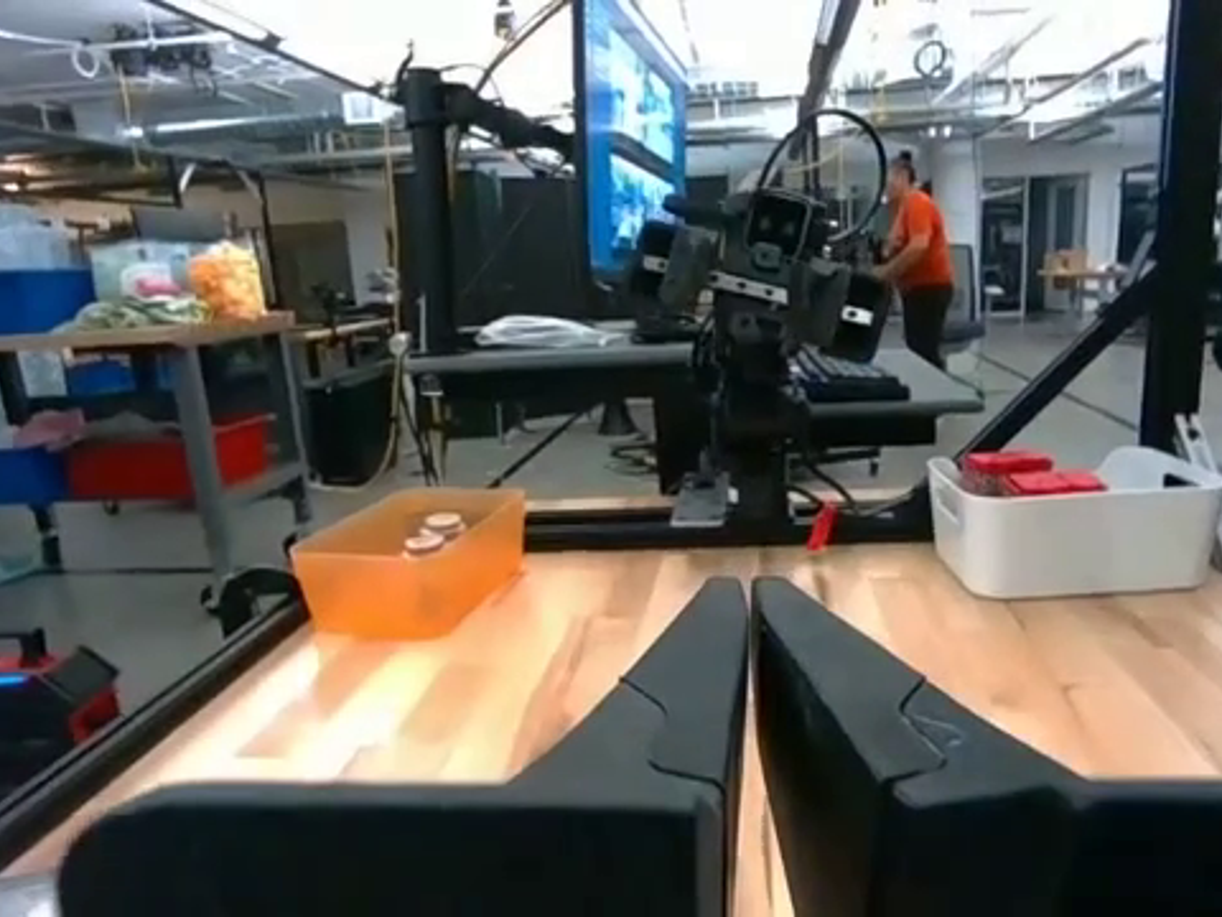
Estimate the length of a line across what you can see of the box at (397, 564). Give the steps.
True span ≈ 19.0 cm
Endpoints: (294, 564), (520, 564)
Apparent span = 520 - 294 = 226 px
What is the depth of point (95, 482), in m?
3.17
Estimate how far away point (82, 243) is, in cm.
309.9
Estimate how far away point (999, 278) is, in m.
4.71
